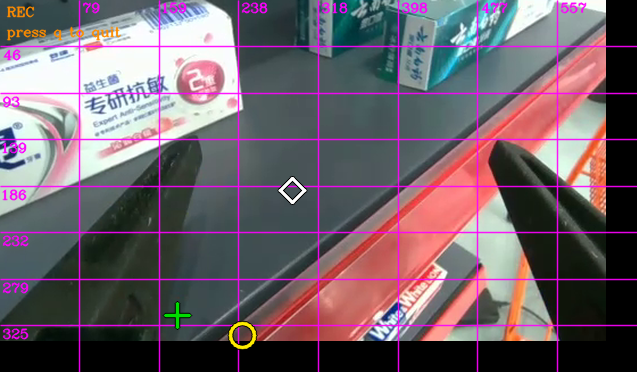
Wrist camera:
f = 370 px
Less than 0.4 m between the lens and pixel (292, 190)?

Yes.

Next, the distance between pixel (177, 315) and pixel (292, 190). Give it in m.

0.089

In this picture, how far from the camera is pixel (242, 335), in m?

0.161

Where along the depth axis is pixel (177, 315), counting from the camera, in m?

0.166

